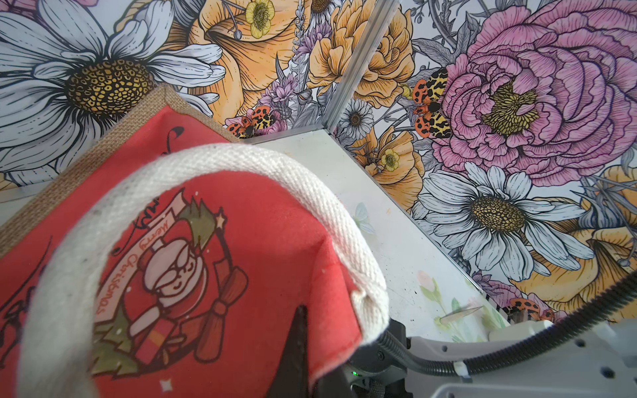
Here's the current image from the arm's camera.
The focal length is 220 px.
- What's the distance to the spot at <201, 62> from the camera position? [cm]
- 38.0 cm
- Distance, the spot at <366, 130> to the spot at <196, 307>? [cm]
- 69.6 cm
- What's the distance from my viewpoint to the spot at <182, 294>? [cm]
- 12.0 cm
- depth of the spot at <549, 191>
[cm]
- 47.8 cm
- depth check: the spot at <366, 130> beyond the spot at <196, 307>?
- yep
- From the camera, how far is the spot at <386, 100>? [cm]
- 65.1 cm
- What's the range from the camera to the spot at <493, 281>? [cm]
- 60.4 cm
- Distance between the spot at <493, 281> and the spot at <386, 100> please
[cm]
- 55.2 cm
